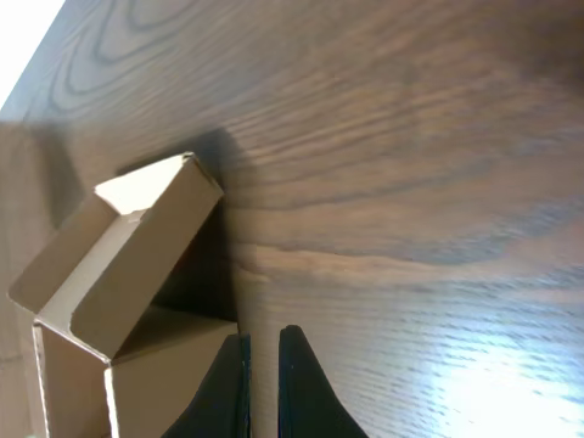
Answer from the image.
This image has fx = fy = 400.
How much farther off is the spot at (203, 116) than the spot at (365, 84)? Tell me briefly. Roughly 95 mm farther from the camera.
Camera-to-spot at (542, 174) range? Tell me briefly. Somewhere near 155 mm.
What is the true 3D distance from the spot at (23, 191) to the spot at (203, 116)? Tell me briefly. Just about 653 mm.
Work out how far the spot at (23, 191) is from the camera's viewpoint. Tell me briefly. Roughly 744 mm.
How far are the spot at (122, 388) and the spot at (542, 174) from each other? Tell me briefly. 239 mm
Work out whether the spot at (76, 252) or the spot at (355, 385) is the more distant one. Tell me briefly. The spot at (76, 252).
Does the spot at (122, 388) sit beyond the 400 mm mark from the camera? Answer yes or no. No
